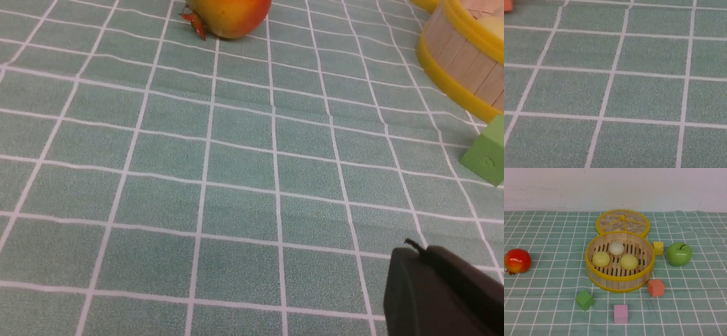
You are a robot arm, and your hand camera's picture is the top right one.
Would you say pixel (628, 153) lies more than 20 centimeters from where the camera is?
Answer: Yes.
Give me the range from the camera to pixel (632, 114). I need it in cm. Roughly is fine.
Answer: 29 centimeters.
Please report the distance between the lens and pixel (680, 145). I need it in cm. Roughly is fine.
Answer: 27 centimeters.
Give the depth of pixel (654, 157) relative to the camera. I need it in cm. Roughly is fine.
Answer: 27 centimeters.
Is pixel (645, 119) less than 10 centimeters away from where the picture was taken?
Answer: No.
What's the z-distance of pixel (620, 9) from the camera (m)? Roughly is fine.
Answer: 0.37 meters.
